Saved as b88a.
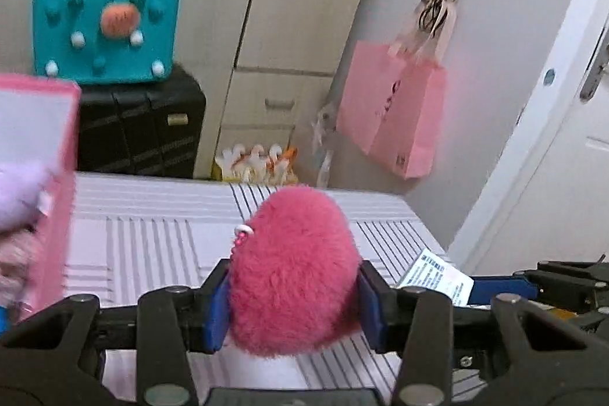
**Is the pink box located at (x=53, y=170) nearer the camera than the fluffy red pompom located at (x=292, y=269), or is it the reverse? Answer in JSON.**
{"answer": "fluffy red pompom"}

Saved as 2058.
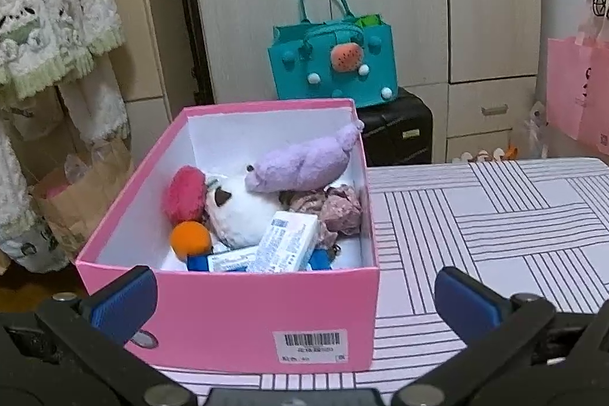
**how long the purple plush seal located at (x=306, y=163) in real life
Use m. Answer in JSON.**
{"answer_m": 0.106}

